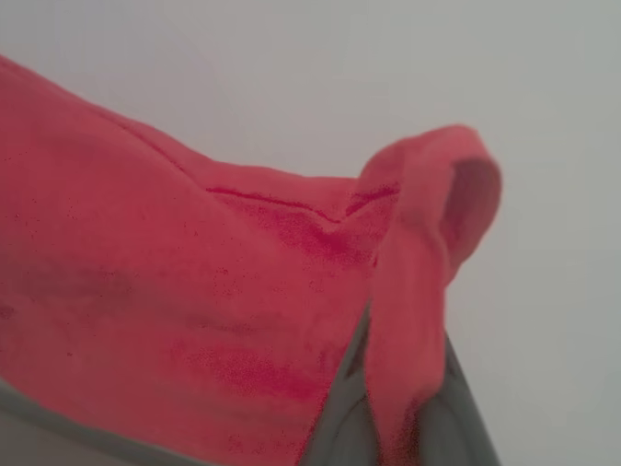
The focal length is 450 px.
> Distance of point x=54, y=40 from the lens? (Unit: cm) No need to be exact.
That's 34 cm.
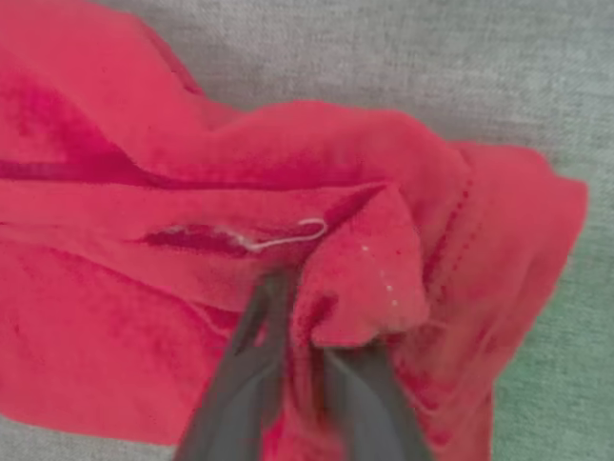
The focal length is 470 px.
> Distance of point x=191, y=371 from the lens? (Unit: cm) No need to be exact.
That's 12 cm.
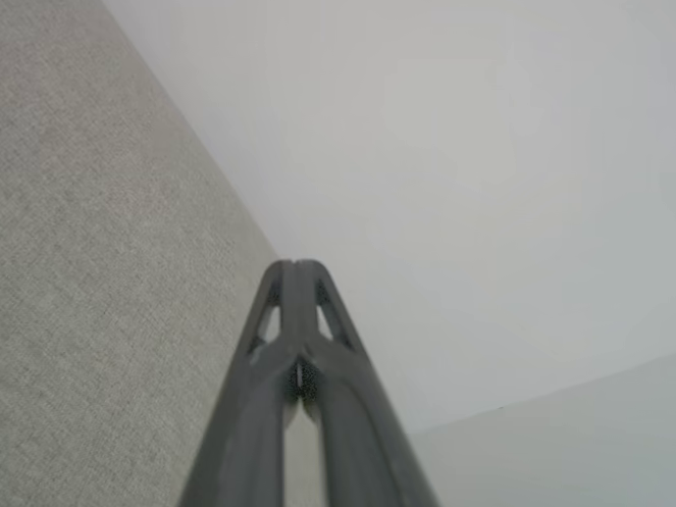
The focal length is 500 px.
> Distance of point x=64, y=365 from the lens? (Unit: cm) No need to be exact.
That's 21 cm.
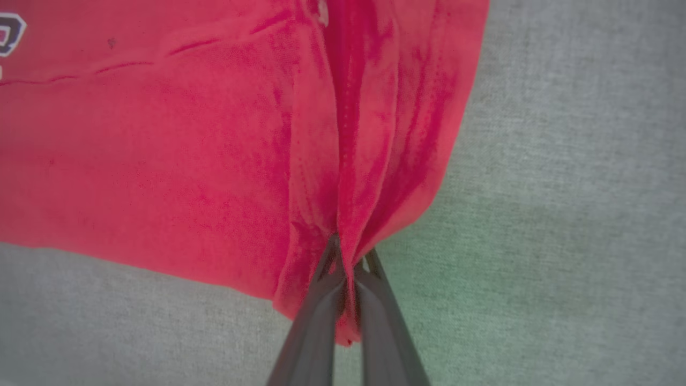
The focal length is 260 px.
> Distance of point x=557, y=221 from the lens? (Unit: cm) No need to be exact.
That's 10 cm.
